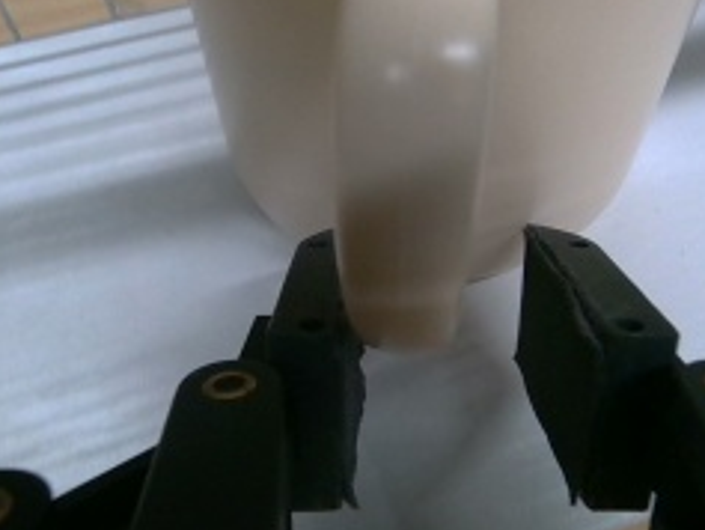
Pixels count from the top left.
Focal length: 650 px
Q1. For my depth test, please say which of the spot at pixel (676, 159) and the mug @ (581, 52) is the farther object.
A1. the spot at pixel (676, 159)

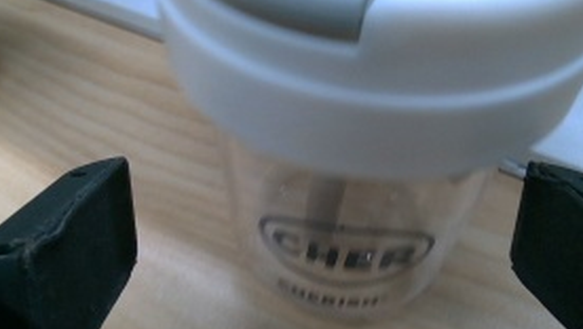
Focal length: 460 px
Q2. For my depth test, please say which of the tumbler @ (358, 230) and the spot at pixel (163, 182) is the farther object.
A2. the spot at pixel (163, 182)

